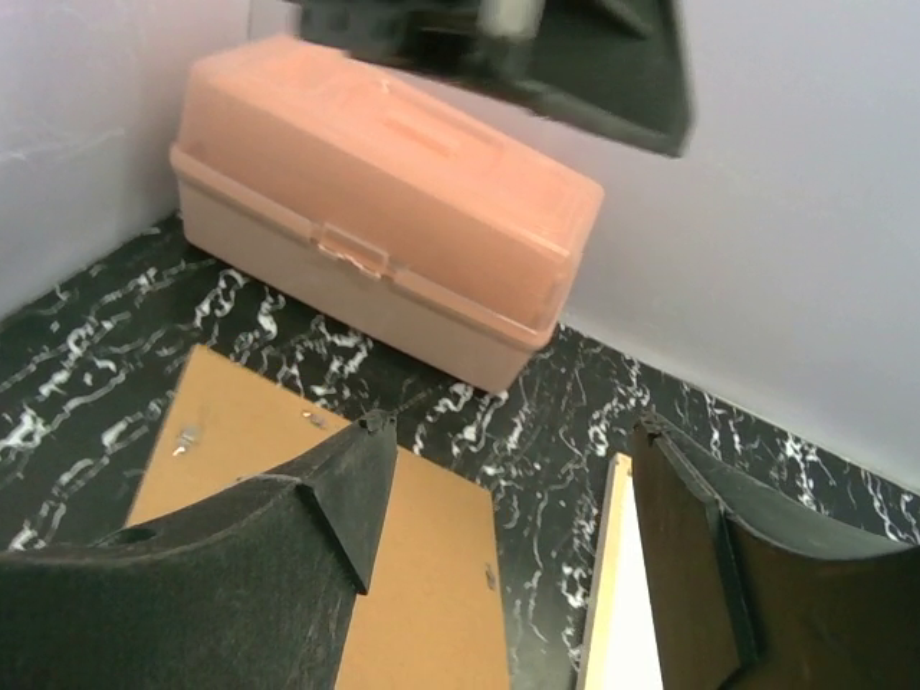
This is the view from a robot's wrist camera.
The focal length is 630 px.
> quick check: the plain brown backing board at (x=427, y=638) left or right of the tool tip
left
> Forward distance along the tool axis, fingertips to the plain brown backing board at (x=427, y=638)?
2.2in
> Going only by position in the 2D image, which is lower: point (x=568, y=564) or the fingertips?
point (x=568, y=564)
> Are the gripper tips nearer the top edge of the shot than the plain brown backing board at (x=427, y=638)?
yes
